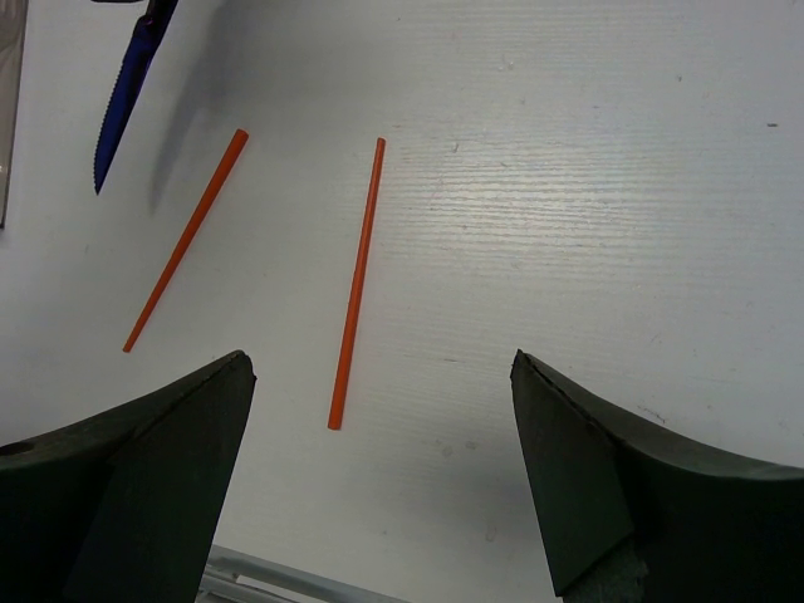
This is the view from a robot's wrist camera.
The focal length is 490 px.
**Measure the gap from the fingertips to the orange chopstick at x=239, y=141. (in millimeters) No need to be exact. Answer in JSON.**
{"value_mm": 254}

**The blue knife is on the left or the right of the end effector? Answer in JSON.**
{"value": "left"}

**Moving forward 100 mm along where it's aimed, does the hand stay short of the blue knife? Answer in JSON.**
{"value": true}

